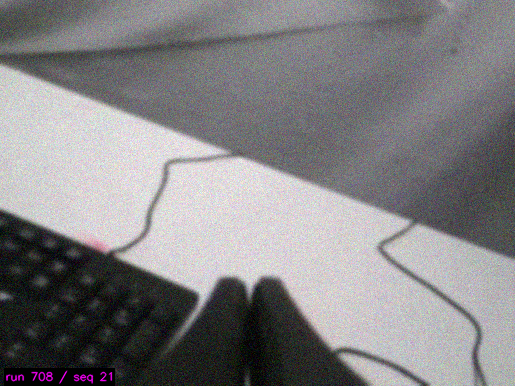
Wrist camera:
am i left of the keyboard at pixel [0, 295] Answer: no
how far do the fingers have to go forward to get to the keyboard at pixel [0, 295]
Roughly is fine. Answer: 22cm
